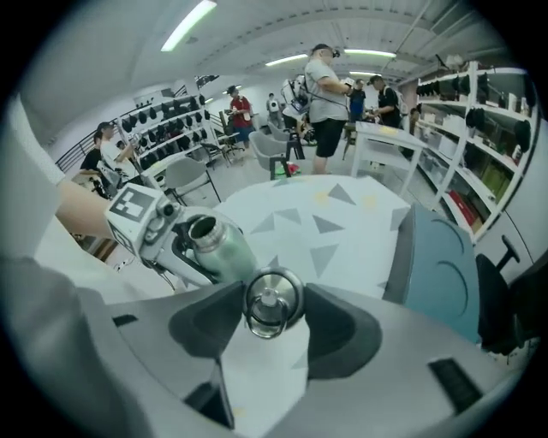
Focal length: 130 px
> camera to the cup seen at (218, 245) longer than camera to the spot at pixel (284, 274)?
yes
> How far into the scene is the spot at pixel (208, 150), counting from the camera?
2485 mm
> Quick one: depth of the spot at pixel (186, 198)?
1918 mm
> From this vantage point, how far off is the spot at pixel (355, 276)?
183 mm
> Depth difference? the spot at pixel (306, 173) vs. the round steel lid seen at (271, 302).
923 mm
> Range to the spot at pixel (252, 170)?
2287 mm
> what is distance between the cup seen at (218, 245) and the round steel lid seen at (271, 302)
91 mm
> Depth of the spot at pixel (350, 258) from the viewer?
206 mm
